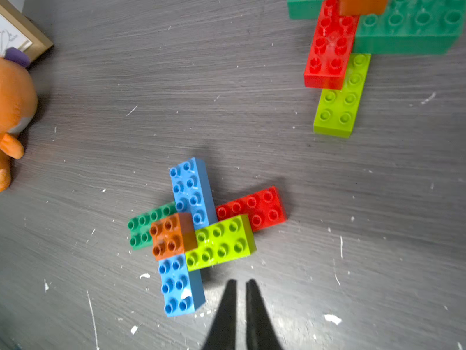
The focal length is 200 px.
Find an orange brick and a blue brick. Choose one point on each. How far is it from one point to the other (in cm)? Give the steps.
Orange brick: at (172, 231), depth ≈ 17.2 cm
Blue brick: at (189, 178), depth ≈ 19.2 cm
Gap across the image ≈ 4.5 cm
Depth gap = 19.2 - 17.2 = 2.0 cm
Total distance = √(gap across the image² + depth gap²) = √(4.5² + 2.0²) = 4.9 cm
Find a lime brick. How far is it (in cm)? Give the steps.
Location: (339, 102)
Edge pixels: (325, 89), (360, 98)
Size in pixels = √((360 - 325)² + (98 - 89)²) = 36 px
True size ≈ 2.9 cm
Depth = focal length × true size / size in pixels = 200 × 2.9 / 36 = 16.1 cm
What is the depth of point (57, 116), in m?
0.37
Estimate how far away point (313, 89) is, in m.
0.20
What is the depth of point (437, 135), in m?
0.16
